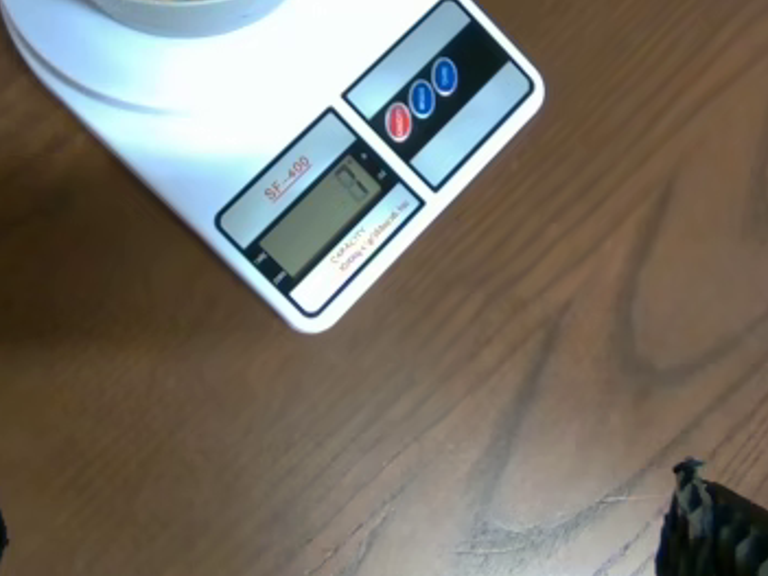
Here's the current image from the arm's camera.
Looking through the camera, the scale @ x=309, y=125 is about 284 millimetres away.
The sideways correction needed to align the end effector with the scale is 10 millimetres left.
